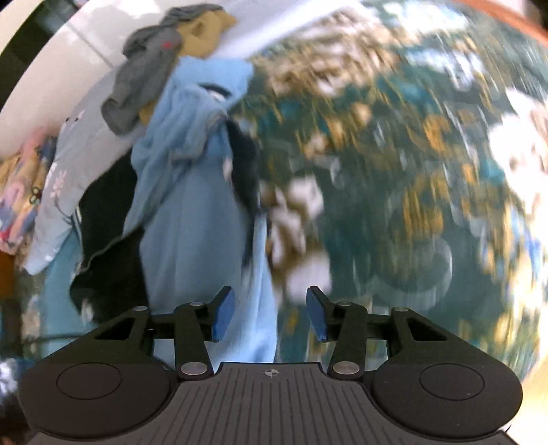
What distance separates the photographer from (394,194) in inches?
9.14

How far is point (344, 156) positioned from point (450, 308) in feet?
0.636

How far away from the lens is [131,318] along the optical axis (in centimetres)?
8.1

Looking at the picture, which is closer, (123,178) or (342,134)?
(342,134)

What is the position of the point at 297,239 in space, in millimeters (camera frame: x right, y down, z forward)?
(27, 5, 261)

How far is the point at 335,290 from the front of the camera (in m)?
0.226

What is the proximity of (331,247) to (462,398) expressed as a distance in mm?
208

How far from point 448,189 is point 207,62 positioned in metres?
0.413

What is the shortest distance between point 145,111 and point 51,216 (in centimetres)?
40.5

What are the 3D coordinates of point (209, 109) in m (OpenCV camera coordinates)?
(-0.089, -0.181, 0.336)

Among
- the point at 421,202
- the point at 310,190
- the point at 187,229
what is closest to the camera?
the point at 421,202

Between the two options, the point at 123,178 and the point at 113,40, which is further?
the point at 113,40

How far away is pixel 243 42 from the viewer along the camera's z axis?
0.422 metres

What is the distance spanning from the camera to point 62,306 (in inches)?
17.54

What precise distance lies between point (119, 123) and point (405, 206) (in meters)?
0.481

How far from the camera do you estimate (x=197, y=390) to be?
4.8cm

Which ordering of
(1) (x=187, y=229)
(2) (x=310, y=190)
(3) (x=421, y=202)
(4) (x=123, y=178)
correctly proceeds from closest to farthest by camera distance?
(3) (x=421, y=202)
(2) (x=310, y=190)
(1) (x=187, y=229)
(4) (x=123, y=178)

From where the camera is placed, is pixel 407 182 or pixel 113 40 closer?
pixel 407 182

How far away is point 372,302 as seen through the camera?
0.682 ft

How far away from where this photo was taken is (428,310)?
18.4 centimetres

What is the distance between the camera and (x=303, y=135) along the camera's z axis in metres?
0.309

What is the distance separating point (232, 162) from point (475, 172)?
0.287m

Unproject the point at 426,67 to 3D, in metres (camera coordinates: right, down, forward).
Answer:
(0.234, -0.250, 0.270)
